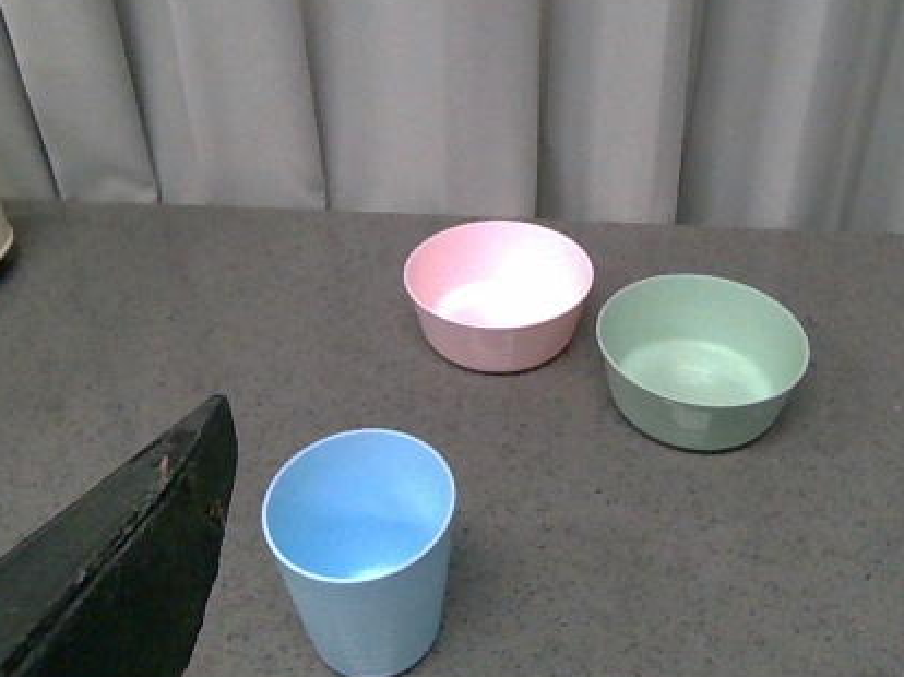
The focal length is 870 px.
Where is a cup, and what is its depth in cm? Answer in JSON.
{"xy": [359, 507], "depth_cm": 39.4}
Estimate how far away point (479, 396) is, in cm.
51.8
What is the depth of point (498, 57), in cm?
63.5
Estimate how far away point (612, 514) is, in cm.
44.1
